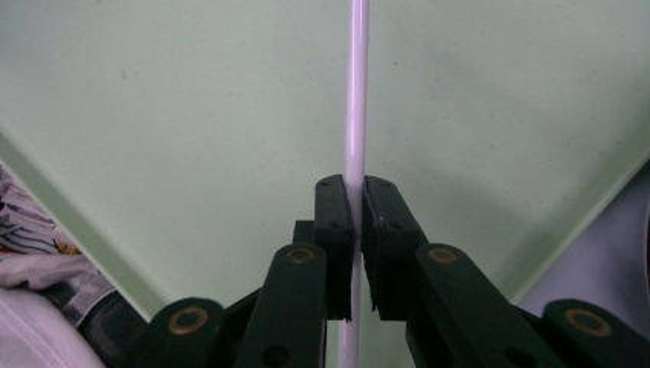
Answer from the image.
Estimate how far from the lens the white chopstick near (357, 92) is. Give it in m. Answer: 0.092 metres
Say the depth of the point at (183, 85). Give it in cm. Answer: 17.0 centimetres
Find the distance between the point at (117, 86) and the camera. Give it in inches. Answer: 7.2 inches
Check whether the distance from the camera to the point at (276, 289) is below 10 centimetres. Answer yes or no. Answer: Yes
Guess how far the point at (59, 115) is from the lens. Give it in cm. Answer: 19.4 centimetres
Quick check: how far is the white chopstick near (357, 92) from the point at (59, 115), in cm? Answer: 19.4 centimetres
